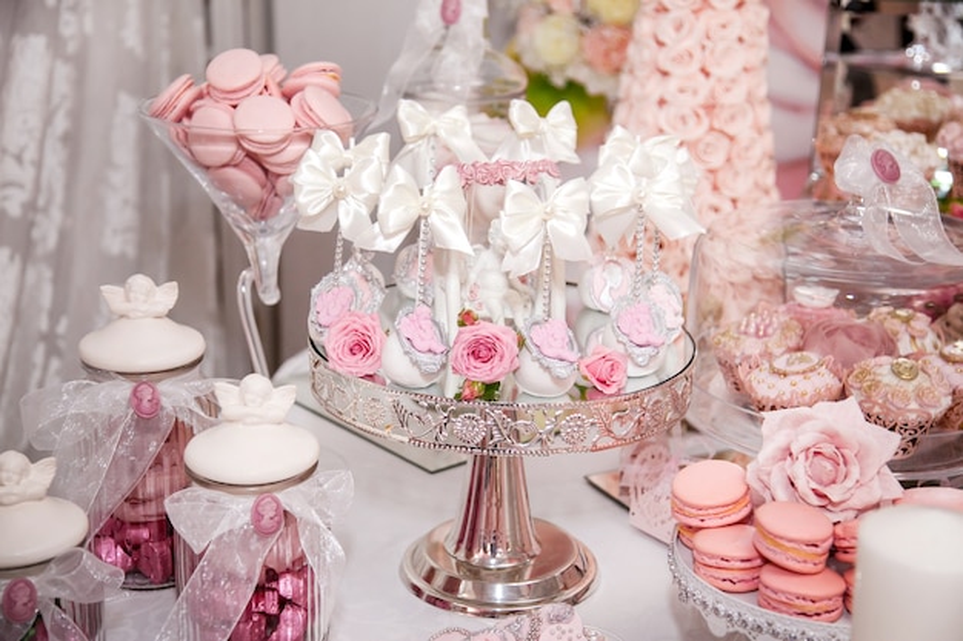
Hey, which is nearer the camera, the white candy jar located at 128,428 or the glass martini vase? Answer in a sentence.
In the depth comparison of the white candy jar located at 128,428 and the glass martini vase, the closer one is the white candy jar.
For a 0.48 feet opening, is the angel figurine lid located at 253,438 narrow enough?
Yes
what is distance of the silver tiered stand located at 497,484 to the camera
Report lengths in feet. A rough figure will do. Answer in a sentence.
The depth of the silver tiered stand located at 497,484 is 4 feet.
